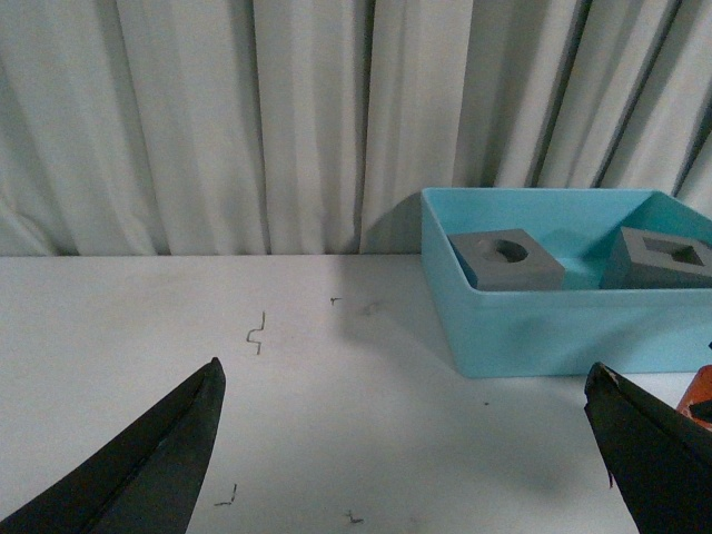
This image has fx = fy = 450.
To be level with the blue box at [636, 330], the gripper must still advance 0.23 metres.
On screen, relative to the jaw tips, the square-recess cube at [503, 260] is higher.
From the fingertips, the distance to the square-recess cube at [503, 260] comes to 0.39 metres.
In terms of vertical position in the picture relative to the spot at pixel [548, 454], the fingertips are further up.
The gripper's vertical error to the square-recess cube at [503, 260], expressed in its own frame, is 0.15 metres down.
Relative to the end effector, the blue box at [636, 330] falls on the right.
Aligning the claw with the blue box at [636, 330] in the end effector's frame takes 0.24 metres right and 0.17 metres down.
